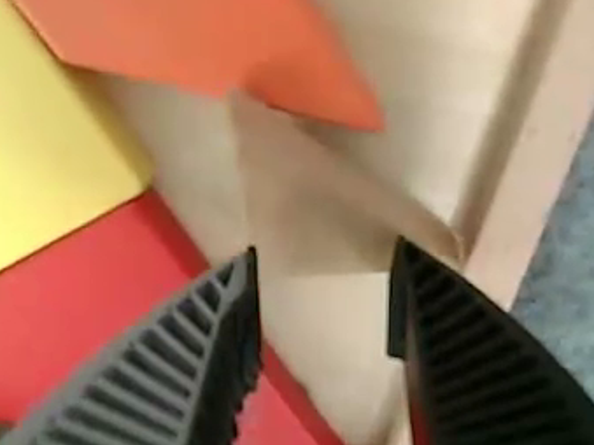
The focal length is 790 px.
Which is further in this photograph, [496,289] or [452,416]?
[496,289]

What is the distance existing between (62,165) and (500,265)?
0.066 meters

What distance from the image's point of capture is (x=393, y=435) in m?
0.144

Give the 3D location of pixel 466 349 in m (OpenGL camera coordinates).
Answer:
(0.021, -0.015, -0.098)

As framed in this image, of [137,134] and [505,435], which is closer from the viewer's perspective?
[505,435]

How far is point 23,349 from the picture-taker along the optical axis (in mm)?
130

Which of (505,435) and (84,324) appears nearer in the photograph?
(505,435)

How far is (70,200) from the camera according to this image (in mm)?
117

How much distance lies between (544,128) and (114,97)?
6.1 cm

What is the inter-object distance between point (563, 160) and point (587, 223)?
14mm

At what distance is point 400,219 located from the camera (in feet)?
0.391

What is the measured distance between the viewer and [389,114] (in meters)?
0.114

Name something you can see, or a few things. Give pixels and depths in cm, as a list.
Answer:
- red triangle (30, 330): 12.8 cm

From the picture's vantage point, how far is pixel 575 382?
9.2cm

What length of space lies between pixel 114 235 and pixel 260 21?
3.8 cm

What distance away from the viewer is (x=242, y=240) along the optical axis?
0.415 ft

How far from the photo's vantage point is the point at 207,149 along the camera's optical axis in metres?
0.118

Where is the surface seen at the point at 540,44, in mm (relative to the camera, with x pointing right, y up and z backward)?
(32, 24, -104)
